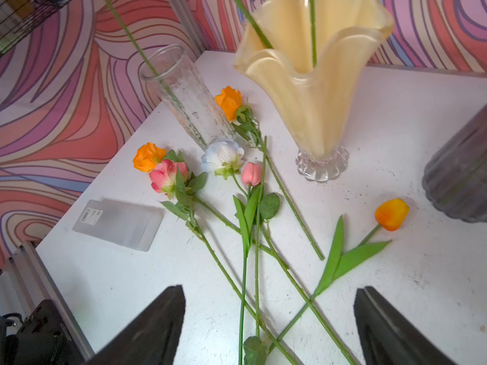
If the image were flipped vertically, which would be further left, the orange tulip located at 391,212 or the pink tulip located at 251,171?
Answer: the pink tulip
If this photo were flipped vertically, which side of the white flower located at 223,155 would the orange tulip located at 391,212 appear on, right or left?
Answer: right
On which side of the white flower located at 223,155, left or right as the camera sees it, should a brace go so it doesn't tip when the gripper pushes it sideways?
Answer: left
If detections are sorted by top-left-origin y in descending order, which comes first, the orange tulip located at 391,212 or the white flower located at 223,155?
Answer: the orange tulip
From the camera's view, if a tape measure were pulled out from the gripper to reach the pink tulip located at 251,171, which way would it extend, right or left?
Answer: left
